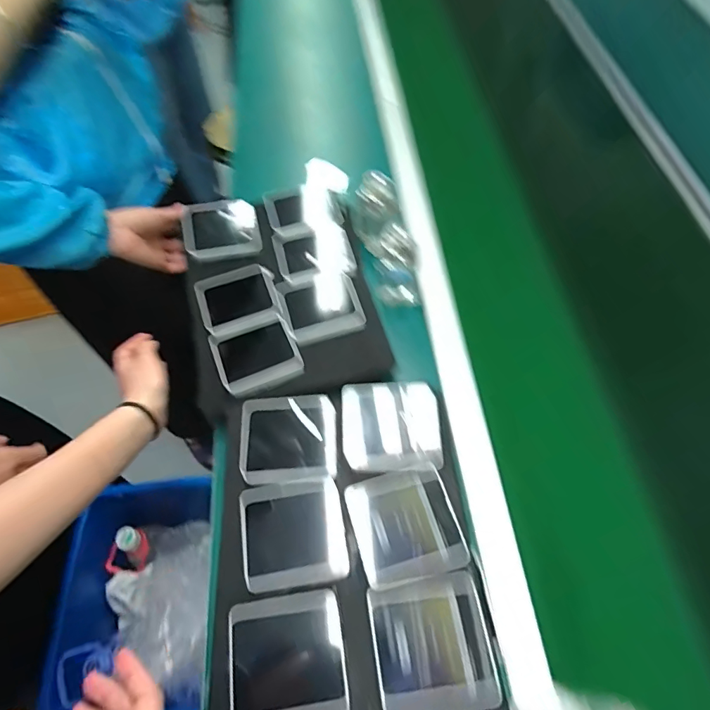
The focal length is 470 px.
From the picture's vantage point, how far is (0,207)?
531mm

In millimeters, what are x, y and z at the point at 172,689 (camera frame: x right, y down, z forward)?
(-228, 417, 581)

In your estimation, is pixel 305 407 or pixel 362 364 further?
pixel 362 364

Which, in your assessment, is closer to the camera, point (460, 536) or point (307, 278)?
point (460, 536)

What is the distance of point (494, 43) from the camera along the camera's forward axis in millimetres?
1653

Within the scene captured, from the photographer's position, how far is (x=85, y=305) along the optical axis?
98.3 centimetres

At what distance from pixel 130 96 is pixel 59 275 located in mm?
366

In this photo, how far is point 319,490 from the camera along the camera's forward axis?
0.487 m

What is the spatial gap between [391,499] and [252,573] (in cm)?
15.0

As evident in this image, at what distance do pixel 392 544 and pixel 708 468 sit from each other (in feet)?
3.260

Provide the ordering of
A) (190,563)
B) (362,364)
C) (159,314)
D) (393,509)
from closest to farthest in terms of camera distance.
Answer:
1. (393,509)
2. (362,364)
3. (190,563)
4. (159,314)

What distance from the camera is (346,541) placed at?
456 mm

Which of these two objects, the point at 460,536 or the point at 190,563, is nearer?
the point at 460,536

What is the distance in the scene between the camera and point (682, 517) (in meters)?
1.110

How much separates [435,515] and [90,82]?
2.566 ft

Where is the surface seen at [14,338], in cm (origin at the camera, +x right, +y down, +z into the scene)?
(-128.2, -6.3, 173.0)

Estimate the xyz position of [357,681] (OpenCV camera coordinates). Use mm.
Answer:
(2, 276, 400)

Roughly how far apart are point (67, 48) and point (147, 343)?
0.472 m

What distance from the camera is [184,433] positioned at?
1.208 metres

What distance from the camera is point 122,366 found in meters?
0.526

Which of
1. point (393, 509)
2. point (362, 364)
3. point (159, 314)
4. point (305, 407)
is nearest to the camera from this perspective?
point (393, 509)

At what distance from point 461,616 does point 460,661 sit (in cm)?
3.4

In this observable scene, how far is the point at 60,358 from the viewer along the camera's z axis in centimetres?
182.3
